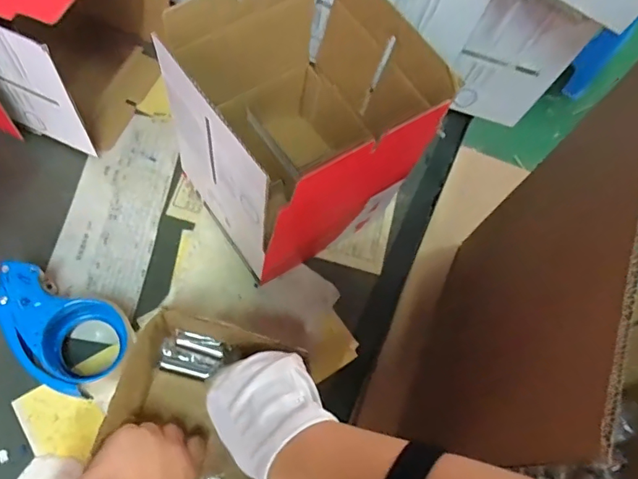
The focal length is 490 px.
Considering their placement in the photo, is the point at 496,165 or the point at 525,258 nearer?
the point at 525,258

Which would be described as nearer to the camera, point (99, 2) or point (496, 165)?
point (99, 2)

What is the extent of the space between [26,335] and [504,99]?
61.2cm

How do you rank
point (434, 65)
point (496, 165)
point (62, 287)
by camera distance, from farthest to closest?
point (496, 165) > point (62, 287) > point (434, 65)

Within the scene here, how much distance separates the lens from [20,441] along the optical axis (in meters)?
0.420

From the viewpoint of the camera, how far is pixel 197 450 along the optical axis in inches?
15.86

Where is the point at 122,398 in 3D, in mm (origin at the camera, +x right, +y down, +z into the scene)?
(-169, 137, 391)

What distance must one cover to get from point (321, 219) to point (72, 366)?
302mm

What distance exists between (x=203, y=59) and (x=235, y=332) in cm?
25.8

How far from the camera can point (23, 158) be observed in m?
0.554

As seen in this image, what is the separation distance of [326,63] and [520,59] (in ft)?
0.749

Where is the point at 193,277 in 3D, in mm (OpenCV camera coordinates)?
(-139, 43, 524)

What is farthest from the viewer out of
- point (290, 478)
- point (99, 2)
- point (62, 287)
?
point (99, 2)

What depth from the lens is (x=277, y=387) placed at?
35.0cm

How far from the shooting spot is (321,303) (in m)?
0.536

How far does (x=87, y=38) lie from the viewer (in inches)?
26.81

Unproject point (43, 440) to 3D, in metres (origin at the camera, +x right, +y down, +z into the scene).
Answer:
(-0.265, 0.194, 0.423)

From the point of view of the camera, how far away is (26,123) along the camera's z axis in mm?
550

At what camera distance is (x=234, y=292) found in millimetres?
520

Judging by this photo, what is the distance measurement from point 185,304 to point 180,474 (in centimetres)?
18.9

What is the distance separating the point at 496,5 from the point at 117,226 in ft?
1.550

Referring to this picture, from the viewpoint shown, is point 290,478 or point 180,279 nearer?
point 290,478

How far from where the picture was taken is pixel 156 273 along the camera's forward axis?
0.523m
